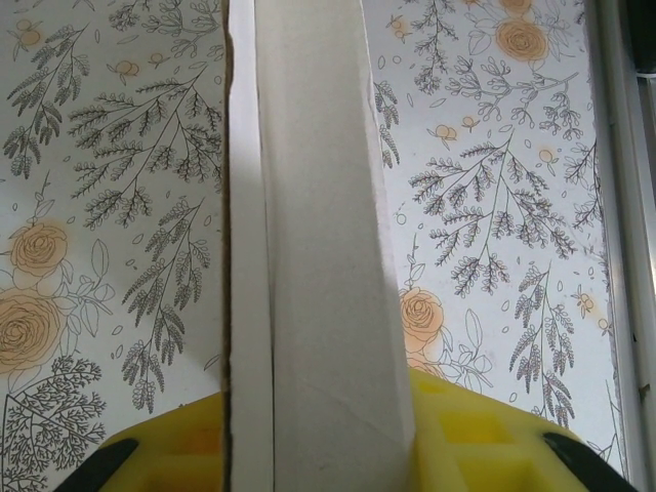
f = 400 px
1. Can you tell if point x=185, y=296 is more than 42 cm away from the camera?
No
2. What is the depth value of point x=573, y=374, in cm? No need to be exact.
21 cm
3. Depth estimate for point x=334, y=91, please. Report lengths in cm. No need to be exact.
8 cm
